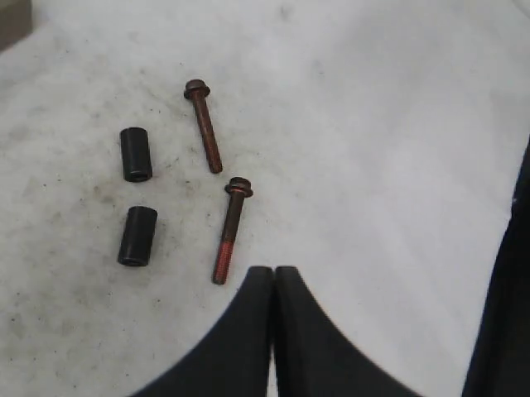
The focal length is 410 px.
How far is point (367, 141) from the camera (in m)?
0.362
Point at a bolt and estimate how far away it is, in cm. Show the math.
Pixel: (197, 90)
Edge pixels: (192, 79), (221, 162)
Span in pixels = √((221 − 192)² + (162 − 79)²) = 88 px
Physical span ≈ 6.7 cm
Depth = focal length × physical span ÷ span in pixels = 410 × 6.7 ÷ 88 = 31.2 cm
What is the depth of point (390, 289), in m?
0.305
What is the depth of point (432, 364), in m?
0.291
